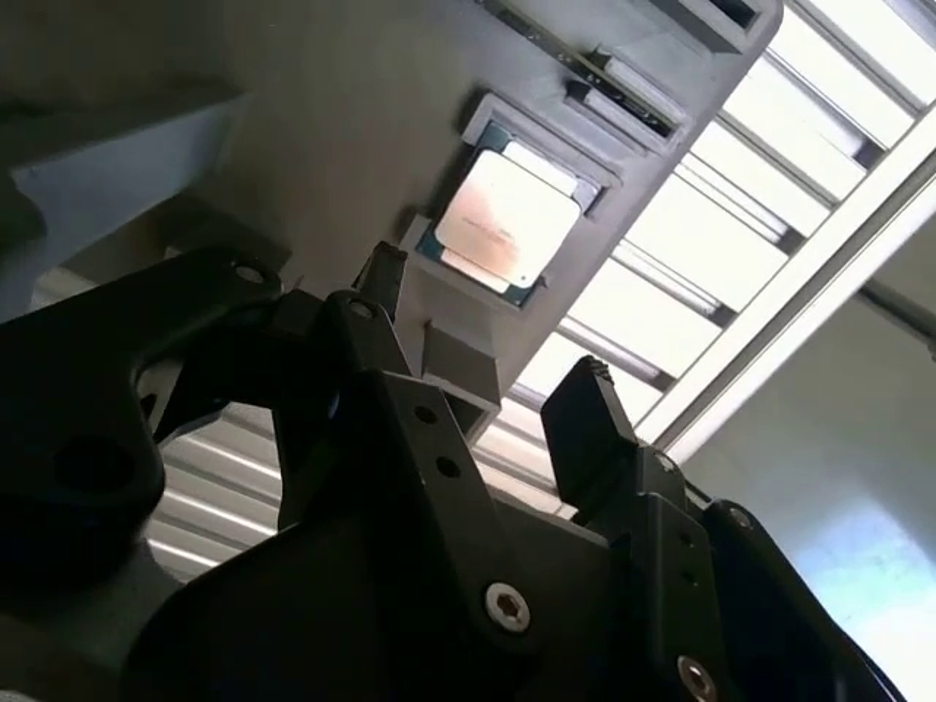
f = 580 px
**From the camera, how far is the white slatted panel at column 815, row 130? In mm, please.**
215 mm, roughly.

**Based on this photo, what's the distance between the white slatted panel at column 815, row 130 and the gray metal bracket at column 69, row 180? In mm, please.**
Estimated: 237 mm.

